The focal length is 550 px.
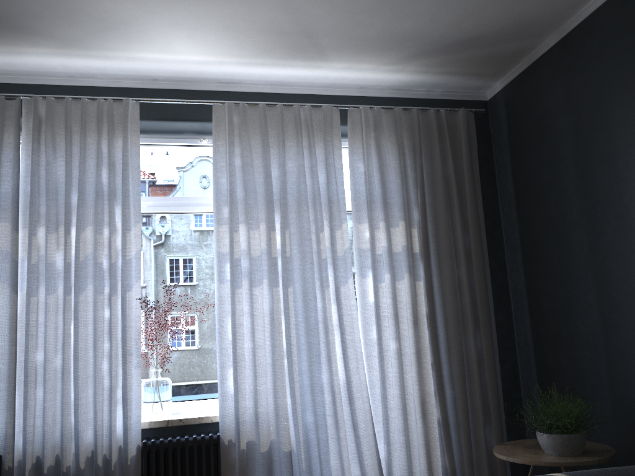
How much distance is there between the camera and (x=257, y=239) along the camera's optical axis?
11.1 feet

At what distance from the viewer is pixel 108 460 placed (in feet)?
9.91

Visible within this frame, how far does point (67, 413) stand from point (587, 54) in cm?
350

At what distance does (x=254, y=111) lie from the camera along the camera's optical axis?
3564 mm

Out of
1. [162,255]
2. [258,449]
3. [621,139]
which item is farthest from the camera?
[162,255]

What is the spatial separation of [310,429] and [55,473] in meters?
1.42

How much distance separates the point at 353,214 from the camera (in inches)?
141

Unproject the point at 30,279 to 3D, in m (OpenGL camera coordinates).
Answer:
(-1.60, -0.18, -3.06)

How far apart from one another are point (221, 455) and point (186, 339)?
0.79m

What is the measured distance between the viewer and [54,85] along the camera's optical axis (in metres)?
3.49

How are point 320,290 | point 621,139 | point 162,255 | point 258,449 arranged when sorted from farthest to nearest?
1. point 162,255
2. point 320,290
3. point 258,449
4. point 621,139

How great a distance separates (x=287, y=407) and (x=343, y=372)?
0.40m

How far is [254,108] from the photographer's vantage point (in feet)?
11.7

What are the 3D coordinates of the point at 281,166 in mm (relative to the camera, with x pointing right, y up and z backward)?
(-226, 510, -3489)

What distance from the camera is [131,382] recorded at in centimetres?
309

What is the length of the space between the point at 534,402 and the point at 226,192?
8.04 feet

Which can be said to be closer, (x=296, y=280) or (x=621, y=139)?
(x=621, y=139)

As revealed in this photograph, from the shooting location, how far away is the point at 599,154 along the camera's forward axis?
302cm

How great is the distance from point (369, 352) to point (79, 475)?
177 cm

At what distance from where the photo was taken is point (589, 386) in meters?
3.14

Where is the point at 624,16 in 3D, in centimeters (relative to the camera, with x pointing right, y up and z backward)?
(158, 118, -282)

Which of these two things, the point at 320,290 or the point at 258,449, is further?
the point at 320,290

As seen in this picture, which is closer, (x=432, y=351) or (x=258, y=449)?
(x=258, y=449)
